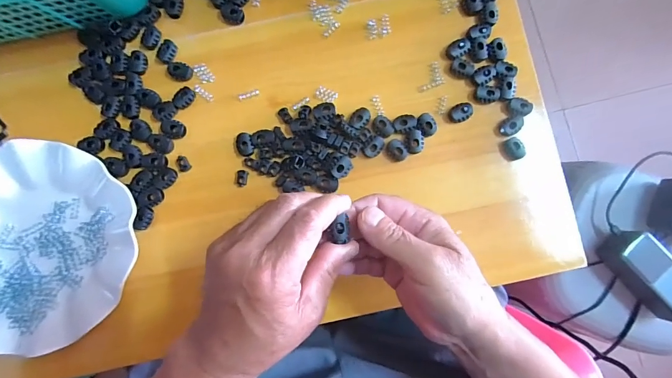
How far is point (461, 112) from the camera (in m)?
0.342
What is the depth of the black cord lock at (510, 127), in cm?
34.6
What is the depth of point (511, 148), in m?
0.338
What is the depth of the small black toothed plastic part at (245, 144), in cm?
34.4
